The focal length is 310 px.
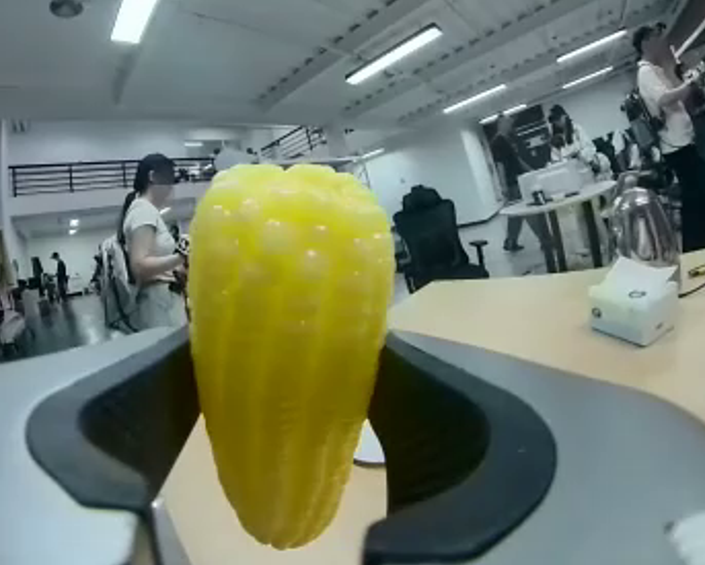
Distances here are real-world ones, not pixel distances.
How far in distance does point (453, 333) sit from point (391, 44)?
3.516 meters

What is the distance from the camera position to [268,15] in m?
1.860

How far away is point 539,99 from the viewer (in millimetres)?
4288

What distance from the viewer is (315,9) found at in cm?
195.3

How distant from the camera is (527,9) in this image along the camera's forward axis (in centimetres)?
265.4

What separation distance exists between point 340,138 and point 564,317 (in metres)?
4.499

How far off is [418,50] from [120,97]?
11.920ft

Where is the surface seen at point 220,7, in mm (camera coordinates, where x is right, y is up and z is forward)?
(-951, 2049, 1581)

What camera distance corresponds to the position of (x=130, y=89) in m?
2.245

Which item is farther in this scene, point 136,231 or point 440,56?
point 440,56

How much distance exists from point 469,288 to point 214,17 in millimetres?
2594

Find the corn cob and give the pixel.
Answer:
[284,352]

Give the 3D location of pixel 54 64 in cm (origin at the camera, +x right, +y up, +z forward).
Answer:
(-251.7, 166.3, 141.2)

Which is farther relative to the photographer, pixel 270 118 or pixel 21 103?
pixel 270 118

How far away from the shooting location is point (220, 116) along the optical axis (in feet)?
10.504

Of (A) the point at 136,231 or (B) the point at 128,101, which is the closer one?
(A) the point at 136,231

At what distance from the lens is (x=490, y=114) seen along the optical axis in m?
4.726

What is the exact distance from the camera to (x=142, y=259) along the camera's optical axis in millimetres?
1208
